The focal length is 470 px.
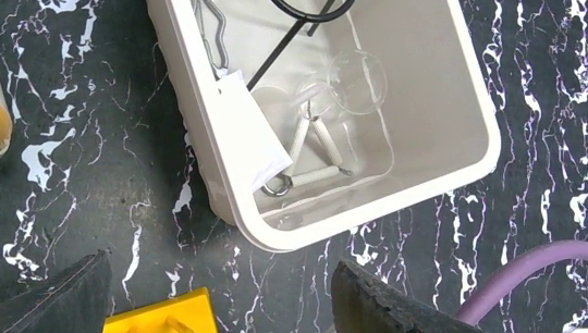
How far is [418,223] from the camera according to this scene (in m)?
0.52

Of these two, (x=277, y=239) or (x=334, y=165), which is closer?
(x=277, y=239)

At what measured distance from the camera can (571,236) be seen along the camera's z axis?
619 mm

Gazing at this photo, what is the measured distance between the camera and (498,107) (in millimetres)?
585

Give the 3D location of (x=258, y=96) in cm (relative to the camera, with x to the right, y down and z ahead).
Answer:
(-3.5, -6.6, 45.2)

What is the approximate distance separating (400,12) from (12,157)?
33.8 cm

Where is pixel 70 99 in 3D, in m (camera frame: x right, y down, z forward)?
(-0.190, -0.058, 0.382)

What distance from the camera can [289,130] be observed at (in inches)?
18.14

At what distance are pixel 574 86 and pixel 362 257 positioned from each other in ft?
1.22

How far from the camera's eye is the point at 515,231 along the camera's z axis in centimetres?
57.0

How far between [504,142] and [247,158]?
0.33m

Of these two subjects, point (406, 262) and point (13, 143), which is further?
point (406, 262)

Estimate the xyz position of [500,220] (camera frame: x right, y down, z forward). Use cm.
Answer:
(22.9, 6.2, 56.2)

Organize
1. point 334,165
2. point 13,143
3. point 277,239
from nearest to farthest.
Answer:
point 277,239 < point 13,143 < point 334,165

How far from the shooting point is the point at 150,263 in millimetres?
390

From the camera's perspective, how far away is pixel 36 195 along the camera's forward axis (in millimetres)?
359

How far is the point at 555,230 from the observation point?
596 millimetres

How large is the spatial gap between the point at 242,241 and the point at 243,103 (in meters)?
0.12

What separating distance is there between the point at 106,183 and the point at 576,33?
0.60 meters

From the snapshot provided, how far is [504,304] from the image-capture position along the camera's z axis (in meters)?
0.55

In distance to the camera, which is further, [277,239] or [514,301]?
[514,301]

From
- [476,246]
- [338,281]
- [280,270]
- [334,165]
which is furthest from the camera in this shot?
[476,246]

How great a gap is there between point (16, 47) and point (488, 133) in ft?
1.24
